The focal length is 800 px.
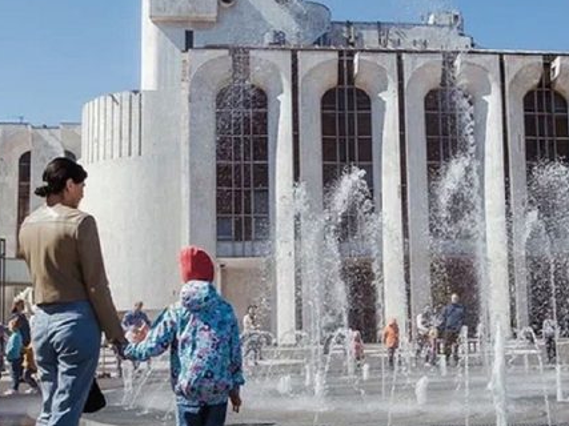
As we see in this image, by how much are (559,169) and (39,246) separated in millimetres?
38524

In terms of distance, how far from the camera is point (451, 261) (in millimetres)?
39371

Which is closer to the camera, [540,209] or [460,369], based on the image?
[460,369]

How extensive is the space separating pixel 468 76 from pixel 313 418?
1327 inches

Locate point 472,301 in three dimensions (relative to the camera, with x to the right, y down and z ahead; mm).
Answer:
(9475, 4464, 39432)

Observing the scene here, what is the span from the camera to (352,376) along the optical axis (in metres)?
17.2

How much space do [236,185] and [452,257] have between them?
11292mm

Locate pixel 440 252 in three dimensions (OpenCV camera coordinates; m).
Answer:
(7.75, 1.94, 39.01)

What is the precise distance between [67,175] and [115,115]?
38640 mm

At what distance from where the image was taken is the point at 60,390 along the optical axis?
181 inches

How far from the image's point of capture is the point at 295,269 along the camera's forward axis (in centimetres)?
3835

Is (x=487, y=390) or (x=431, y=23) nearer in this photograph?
(x=487, y=390)

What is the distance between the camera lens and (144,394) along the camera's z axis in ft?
42.3

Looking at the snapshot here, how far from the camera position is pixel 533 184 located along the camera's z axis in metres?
39.4

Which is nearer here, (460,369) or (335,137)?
(460,369)

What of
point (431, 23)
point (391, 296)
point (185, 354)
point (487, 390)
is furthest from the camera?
point (431, 23)

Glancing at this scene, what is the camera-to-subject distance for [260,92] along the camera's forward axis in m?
40.4

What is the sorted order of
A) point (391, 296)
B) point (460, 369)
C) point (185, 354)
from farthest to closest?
point (391, 296) > point (460, 369) > point (185, 354)

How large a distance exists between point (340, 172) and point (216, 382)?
117 ft

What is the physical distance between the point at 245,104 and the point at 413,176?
905 centimetres

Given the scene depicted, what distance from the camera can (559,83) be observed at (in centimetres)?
4049

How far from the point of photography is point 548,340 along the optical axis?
59.7 feet

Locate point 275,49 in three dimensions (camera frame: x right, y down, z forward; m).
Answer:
(-0.39, -8.00, 39.59)
